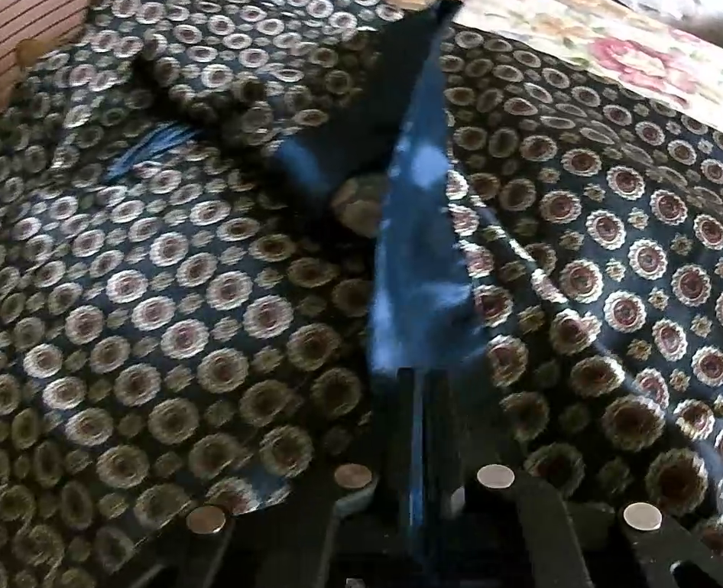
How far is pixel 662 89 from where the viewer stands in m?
0.761

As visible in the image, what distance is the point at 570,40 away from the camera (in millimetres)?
875

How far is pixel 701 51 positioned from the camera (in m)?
0.866

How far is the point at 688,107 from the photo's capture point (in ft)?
2.372

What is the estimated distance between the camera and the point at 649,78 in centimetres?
78.5
